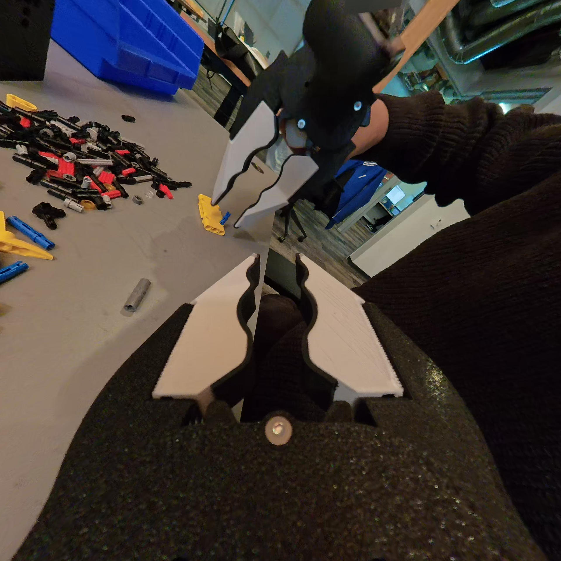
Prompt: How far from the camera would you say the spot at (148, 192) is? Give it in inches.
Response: 8.7 in

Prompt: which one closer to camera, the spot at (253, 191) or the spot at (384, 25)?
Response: The spot at (384, 25)

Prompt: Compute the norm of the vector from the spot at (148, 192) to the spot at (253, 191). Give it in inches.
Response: 8.7 in

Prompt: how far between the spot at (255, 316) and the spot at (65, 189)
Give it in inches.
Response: 6.5 in

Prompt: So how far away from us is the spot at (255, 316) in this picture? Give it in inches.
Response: 8.5 in

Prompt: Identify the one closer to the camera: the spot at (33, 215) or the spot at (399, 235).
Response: The spot at (33, 215)

